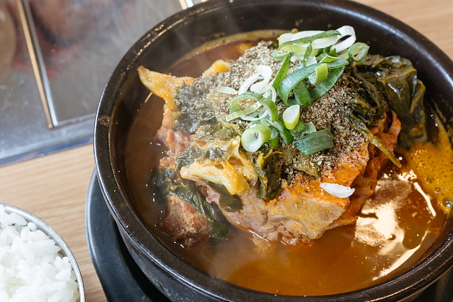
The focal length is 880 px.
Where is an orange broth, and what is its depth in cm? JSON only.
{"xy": [336, 249], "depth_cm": 43.2}
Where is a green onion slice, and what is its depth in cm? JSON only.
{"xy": [304, 39], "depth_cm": 44.1}
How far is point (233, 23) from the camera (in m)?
0.481
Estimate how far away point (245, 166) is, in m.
0.416
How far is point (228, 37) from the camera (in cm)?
48.7
